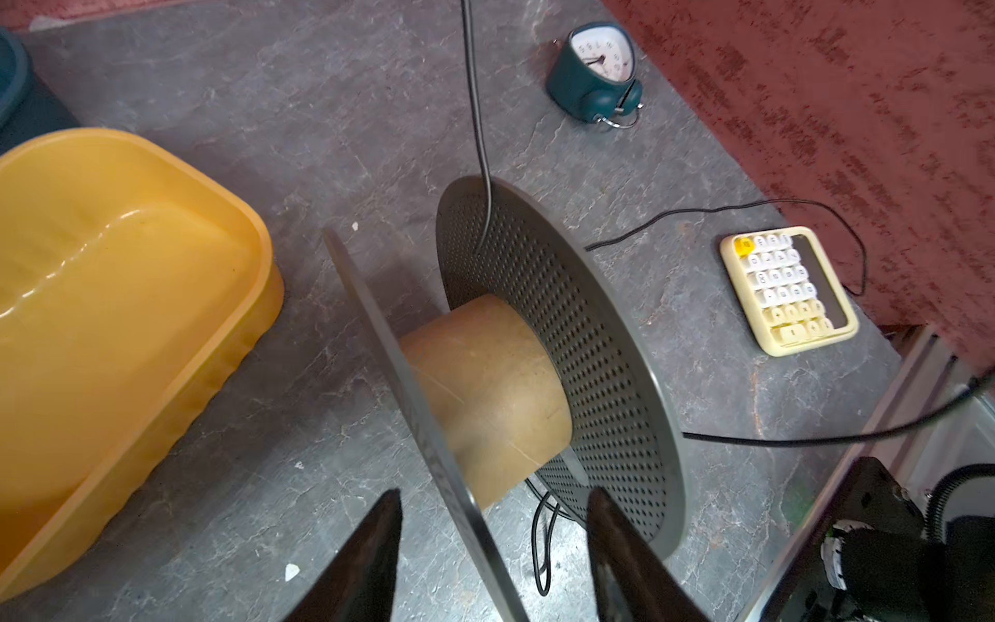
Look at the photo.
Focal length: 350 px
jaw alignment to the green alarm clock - Right: 11 cm and up: 12 cm.
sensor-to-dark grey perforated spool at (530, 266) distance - 14 cm.
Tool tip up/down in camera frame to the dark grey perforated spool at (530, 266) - Up.
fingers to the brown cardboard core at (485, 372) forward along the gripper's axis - 6 cm.
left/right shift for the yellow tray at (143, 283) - Left: 25 cm.
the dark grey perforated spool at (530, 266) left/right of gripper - Right.
